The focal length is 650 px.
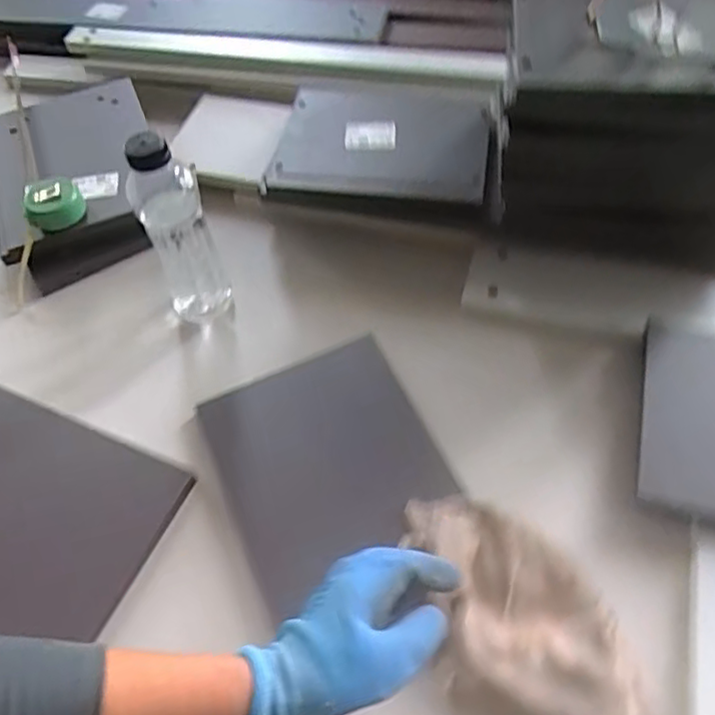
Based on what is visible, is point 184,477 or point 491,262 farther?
point 491,262

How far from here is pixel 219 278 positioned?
774 millimetres

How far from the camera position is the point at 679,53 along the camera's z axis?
58.9 cm

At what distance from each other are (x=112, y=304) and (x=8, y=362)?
0.13 metres

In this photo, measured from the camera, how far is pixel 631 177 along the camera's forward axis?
2.285 feet

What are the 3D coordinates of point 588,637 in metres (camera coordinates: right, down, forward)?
(0.188, 0.228, 0.531)

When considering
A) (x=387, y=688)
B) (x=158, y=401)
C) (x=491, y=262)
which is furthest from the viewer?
(x=491, y=262)

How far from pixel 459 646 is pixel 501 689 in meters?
0.04

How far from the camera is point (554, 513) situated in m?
0.62

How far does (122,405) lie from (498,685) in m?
0.45

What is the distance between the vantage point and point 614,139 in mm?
667

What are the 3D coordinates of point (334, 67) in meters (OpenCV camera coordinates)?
(-0.036, -0.460, 1.037)

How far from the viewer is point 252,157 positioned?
1.07 metres

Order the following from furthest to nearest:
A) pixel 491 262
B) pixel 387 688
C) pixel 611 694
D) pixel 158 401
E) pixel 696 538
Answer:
1. pixel 491 262
2. pixel 158 401
3. pixel 696 538
4. pixel 611 694
5. pixel 387 688

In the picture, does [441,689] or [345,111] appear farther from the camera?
[345,111]

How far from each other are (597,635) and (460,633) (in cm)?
11.2

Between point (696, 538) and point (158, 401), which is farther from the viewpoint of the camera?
point (158, 401)

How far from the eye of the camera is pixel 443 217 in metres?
0.79

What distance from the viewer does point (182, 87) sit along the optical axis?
106.4 cm

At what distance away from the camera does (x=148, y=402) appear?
0.69 meters

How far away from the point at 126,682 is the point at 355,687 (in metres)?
0.14

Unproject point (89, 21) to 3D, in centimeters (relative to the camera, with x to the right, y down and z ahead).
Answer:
(-43.4, -54.4, 105.8)

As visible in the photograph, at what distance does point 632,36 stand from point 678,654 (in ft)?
1.80
